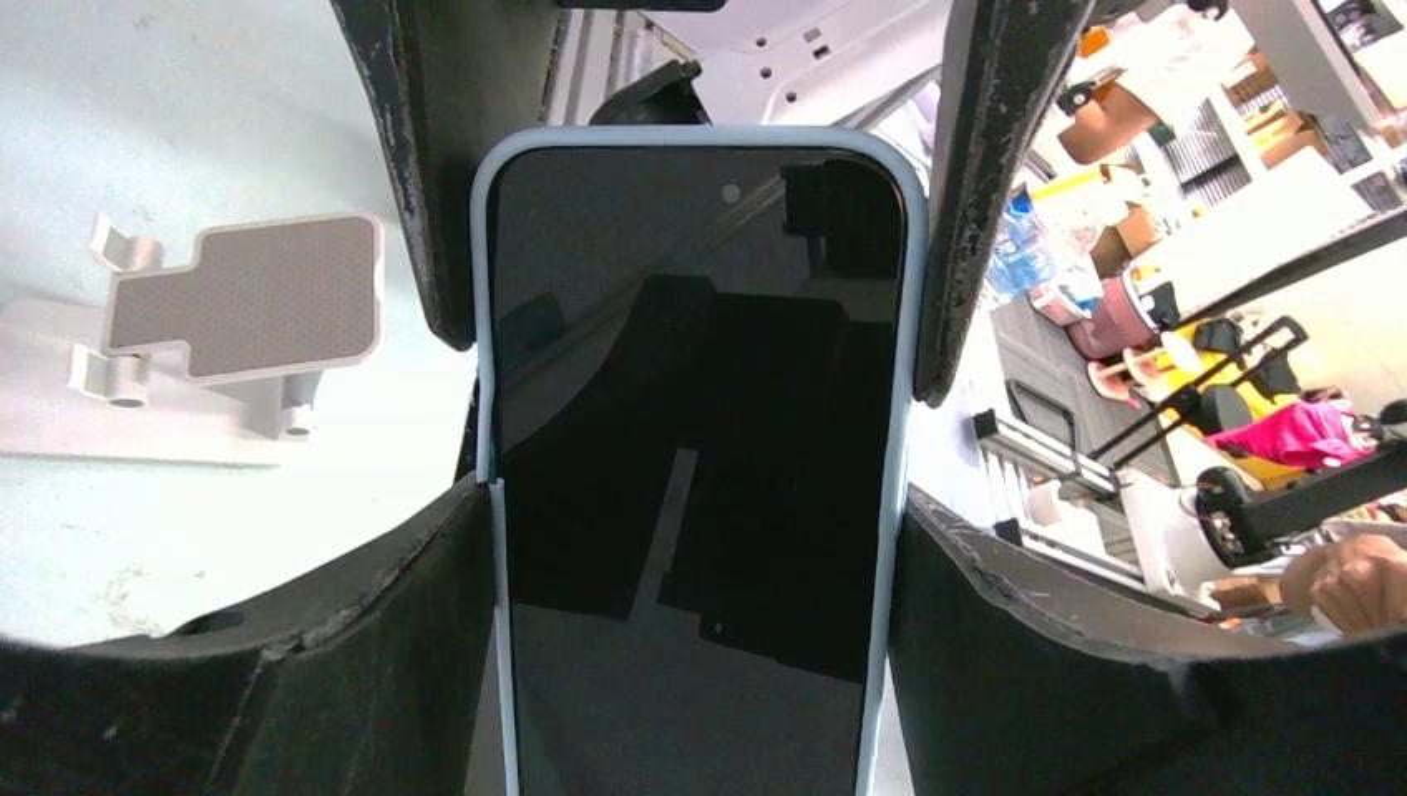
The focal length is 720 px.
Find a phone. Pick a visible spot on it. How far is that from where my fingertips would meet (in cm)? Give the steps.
Where the fingertips would meet: pixel (696, 484), depth ≈ 14.9 cm
Phone: pixel (701, 252), depth ≈ 11.0 cm
Ahead = object depth − fingertip depth = 11.0 − 14.9 = -3.9 cm
Right of the fingertips ≈ 0.1 cm
Down from the fingertips ≈ -4.0 cm
Straight-line distance = √(ahead² + right² + down²) = √((-3.9)² + 0.1² + (-4.0)²) = 5.6 cm
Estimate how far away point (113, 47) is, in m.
0.354
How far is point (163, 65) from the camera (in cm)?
36.5
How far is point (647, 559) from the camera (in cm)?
11.9
